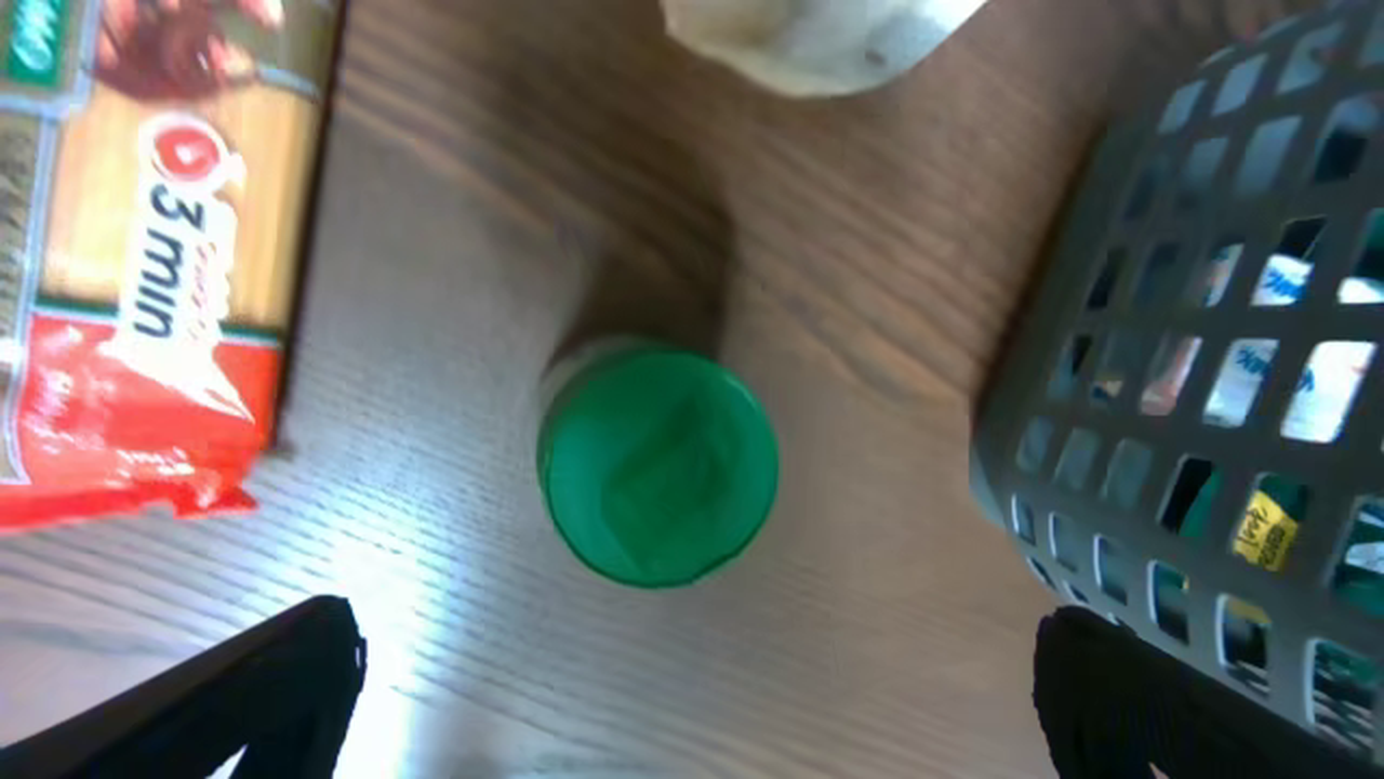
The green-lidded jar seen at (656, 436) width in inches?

around 2.6 inches

